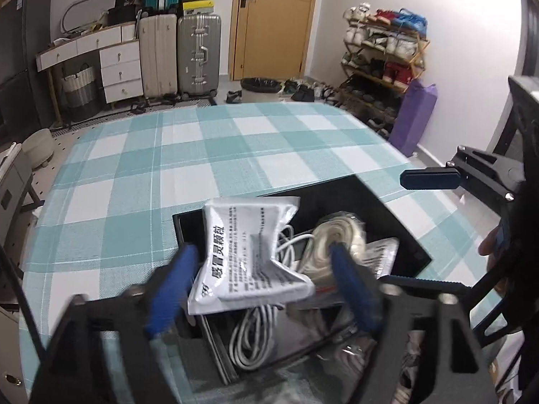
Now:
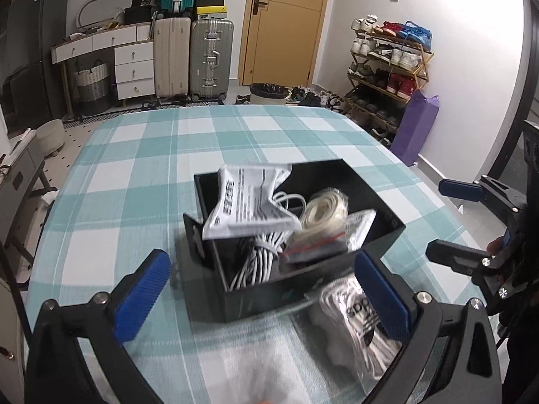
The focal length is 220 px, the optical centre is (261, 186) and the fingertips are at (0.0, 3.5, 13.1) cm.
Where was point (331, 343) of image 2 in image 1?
[346, 393]
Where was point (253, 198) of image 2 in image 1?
[250, 250]
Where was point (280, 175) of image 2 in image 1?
[285, 213]
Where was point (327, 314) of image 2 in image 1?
[344, 371]
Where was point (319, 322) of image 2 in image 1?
[334, 373]
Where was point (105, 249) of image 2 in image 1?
[87, 295]
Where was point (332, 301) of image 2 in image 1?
[350, 360]
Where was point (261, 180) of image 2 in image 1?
[260, 225]
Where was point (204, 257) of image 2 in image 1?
[193, 325]
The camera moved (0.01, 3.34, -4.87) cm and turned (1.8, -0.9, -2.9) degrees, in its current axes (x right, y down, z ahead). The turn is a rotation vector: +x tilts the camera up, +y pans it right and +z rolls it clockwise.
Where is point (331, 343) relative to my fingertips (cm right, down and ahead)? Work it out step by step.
Same point in image 1: (346, 393)
Lens distortion: too large to triangulate
Estimated depth ≈ 14.7 cm
Right of the camera ≈ 6.0 cm
Down from the camera ≈ 13.4 cm
Offset = (right, down, depth) - fingertips = (6.0, 13.4, 14.7) - (0.0, 3.5, 13.1) = (6.0, 9.9, 1.6) cm
Between the fingers? no
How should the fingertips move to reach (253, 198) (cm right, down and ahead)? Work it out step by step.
Same point in image 1: (250, 250)
Lens distortion: small
Without the rotation = (250, 250) rotated by (-1.8, 0.9, 2.9) degrees = (250, 257)
Shift in y = 257 - 198 = 59 px
Pixels from centre = 257 - 186 = 71 px
Depth = (focal length * move down - pixels from centre * move ahead) / shift = (220 * 3.34 - 71 * (-4.87)) / 59 = (734.8 - (-345.77)) / 59 = 1080.57 / 59 = 18.3 cm
Right of the camera = (x - centre x) * depth / focal length = (253 - 261) * 18.3 / 220 = -0.7 cm
Down from the camera = (y - centre y) * depth / focal length = (198 - 186) * 18.3 / 220 = 1.0 cm
Offset = (right, down, depth) - fingertips = (-0.7, 1.0, 18.3) - (0.0, 3.5, 13.1) = (-0.7, -2.5, 5.2) cm
Between the fingers? no
